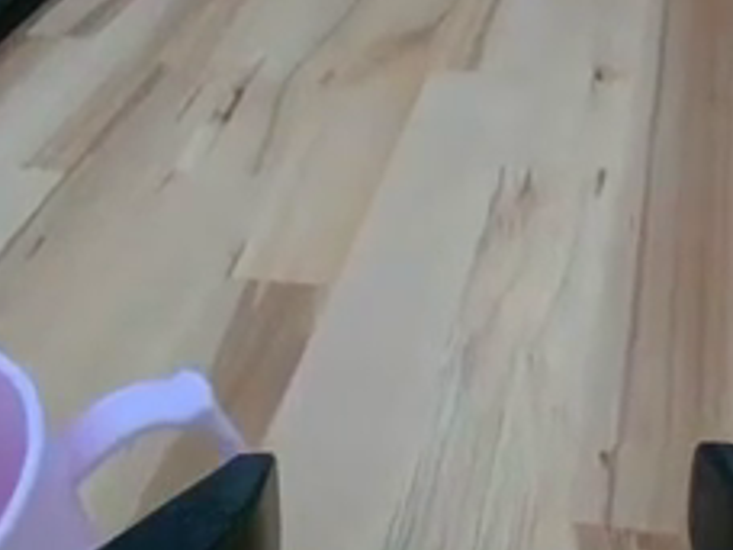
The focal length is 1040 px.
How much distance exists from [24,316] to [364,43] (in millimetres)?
214

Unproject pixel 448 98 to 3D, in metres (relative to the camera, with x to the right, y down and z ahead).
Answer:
(0.035, -0.074, 0.444)

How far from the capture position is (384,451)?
293 mm

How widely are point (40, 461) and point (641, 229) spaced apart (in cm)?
24.0

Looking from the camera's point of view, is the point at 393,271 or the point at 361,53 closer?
the point at 393,271

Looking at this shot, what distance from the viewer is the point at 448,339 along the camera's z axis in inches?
12.86

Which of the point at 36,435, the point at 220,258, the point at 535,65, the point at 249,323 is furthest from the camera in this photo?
the point at 535,65

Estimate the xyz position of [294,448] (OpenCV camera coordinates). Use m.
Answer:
(-0.021, 0.050, 0.298)

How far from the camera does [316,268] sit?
0.362 metres

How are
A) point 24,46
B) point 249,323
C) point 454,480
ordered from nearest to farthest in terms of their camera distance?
point 454,480 < point 249,323 < point 24,46

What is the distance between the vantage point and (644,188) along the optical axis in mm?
378

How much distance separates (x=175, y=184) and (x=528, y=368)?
0.173 metres

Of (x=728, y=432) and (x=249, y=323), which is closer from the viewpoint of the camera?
(x=728, y=432)

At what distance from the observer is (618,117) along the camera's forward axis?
0.418 m

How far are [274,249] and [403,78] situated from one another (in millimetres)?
126

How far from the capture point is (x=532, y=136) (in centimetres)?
41.4

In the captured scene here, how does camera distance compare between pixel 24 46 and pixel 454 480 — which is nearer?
pixel 454 480

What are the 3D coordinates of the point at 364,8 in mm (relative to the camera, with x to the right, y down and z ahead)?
(-1, -132, 521)

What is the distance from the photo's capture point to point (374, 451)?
29.4 centimetres

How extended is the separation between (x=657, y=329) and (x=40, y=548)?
206mm

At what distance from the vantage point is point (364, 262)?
363 mm

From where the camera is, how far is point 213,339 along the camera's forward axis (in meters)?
0.339

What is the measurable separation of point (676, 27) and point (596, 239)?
6.38 inches
